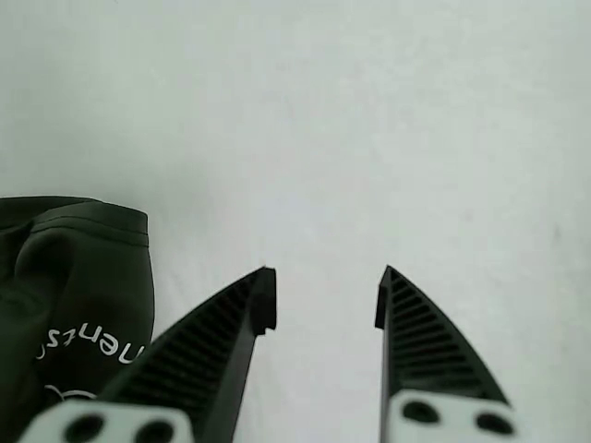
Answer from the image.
- estimated depth of the spot at pixel <246, 141> (centimetres): 23.4
- direct distance the spot at pixel <293, 218>–the spot at pixel <246, 141> (centimetres): 5.0
- range the spot at pixel <547, 340> to the spot at pixel <367, 143> (centimetres): 14.3
- the spot at pixel <367, 143> camera distance (centimetres): 22.6
- camera range to the spot at pixel <472, 331> (centimetres): 22.8
- front-most of the spot at pixel <206, 317>, the spot at pixel <293, 218>: spot at pixel <206, 317>
- spatial distance the spot at pixel <206, 317> to the spot at pixel <472, 331> (centimetres): 17.5
